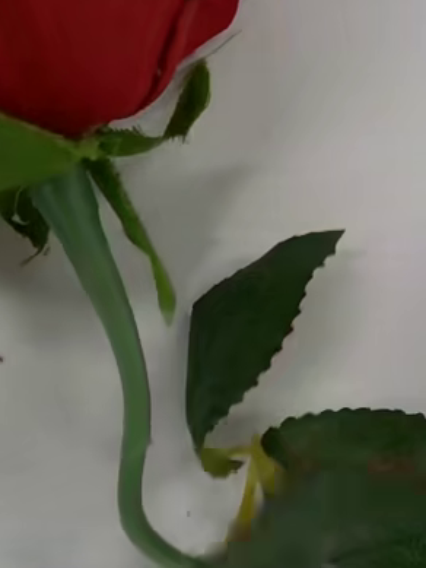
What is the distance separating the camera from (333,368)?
0.124m

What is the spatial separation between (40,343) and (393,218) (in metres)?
0.075

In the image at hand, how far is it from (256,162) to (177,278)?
0.087 ft

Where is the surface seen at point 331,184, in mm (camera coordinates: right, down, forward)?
(22, -19, 114)

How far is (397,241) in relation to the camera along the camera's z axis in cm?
11.9

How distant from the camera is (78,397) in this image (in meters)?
0.119

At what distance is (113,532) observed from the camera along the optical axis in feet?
0.416

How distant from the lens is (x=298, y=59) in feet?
0.354

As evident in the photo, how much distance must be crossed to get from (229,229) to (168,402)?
1.52 inches

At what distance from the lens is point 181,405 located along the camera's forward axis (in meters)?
0.122

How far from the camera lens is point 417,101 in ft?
0.367

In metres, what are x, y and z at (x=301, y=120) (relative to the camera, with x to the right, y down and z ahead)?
(0.016, -0.030, 0.111)

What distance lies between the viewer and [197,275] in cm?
11.6

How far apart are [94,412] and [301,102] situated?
0.243 ft

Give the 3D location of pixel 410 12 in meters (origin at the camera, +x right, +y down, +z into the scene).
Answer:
(0.034, -0.047, 0.109)

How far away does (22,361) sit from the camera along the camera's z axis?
116mm

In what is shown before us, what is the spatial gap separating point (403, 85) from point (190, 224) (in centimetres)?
4.6
